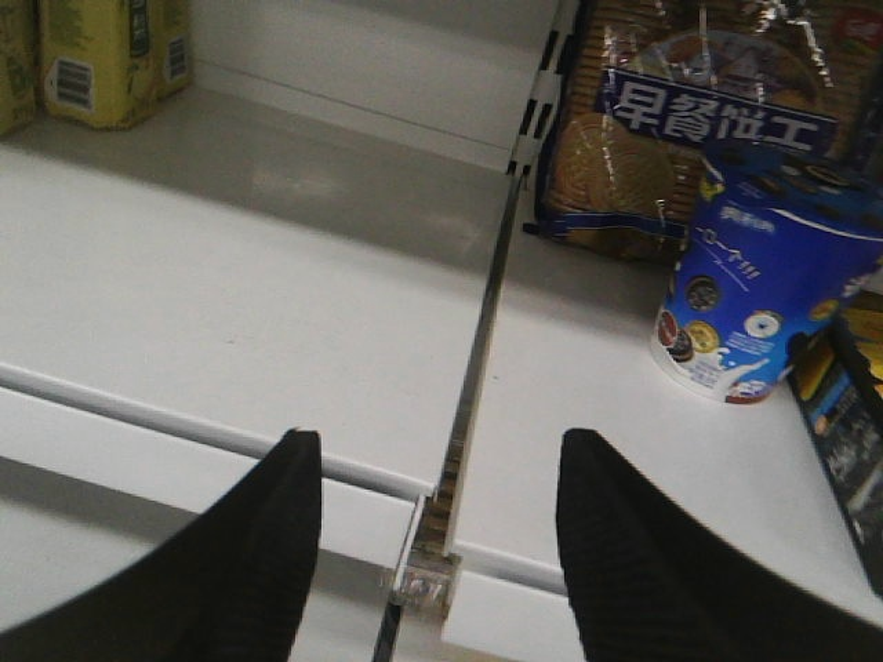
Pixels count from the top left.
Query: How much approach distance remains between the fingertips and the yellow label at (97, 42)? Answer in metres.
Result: 0.344 metres
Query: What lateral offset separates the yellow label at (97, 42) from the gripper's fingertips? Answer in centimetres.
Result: left: 20.6 centimetres
